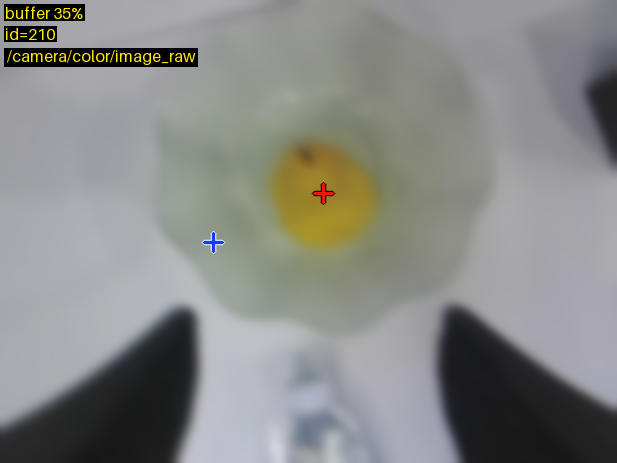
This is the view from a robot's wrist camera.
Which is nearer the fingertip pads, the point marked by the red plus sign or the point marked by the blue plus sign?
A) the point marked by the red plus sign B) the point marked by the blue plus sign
A
